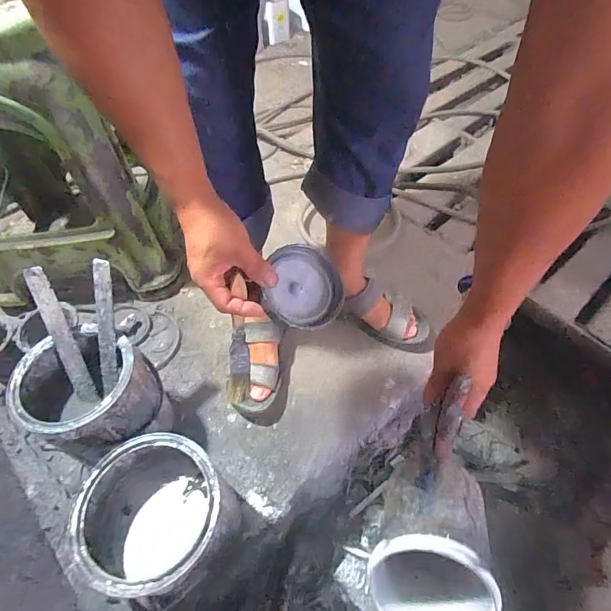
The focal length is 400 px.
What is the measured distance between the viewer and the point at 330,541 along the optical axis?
0.81 m

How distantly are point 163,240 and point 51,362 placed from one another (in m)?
0.33

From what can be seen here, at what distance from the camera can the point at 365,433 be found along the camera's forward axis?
2.428ft

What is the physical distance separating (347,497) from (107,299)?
0.63 metres

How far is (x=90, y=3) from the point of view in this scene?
299mm

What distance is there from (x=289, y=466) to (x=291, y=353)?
0.21m

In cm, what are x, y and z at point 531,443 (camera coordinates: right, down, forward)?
(50.6, 30.9, 89.6)

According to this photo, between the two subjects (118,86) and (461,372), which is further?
(461,372)

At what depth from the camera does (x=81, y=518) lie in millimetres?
451

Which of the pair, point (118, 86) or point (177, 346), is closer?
point (118, 86)

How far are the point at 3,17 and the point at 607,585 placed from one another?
1.19 m

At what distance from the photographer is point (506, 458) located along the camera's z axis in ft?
2.96

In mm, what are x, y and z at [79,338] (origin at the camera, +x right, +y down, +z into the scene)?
(-342, 49, 606)

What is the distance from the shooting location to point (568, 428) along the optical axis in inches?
34.01

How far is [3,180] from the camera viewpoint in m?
0.95

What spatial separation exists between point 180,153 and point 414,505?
0.37 meters

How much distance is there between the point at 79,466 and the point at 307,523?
449 mm

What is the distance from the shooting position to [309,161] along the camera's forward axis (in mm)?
1219

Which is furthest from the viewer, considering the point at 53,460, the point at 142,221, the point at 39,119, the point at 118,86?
the point at 142,221

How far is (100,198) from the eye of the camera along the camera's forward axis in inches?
28.12

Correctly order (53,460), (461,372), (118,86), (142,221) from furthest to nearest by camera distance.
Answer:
(142,221) > (53,460) > (461,372) > (118,86)

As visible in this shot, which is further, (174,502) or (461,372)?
(174,502)

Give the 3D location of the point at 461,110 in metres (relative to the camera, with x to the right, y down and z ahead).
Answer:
(0.658, -0.824, 1.691)
